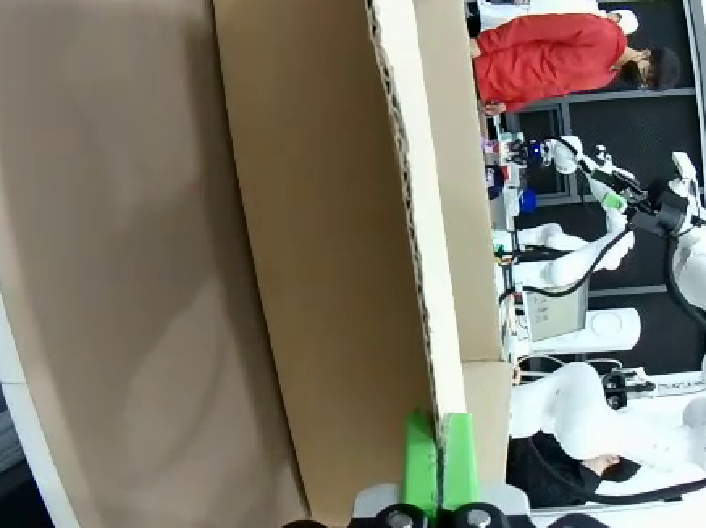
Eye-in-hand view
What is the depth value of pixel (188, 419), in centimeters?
22.4 centimeters
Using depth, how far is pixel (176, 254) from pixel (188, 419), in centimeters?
6.6 centimeters
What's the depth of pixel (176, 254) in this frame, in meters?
0.230 meters
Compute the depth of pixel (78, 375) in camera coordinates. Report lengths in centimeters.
16.9 centimeters
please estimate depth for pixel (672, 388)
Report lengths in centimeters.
484.3 centimeters
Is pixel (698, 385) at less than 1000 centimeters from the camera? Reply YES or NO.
YES
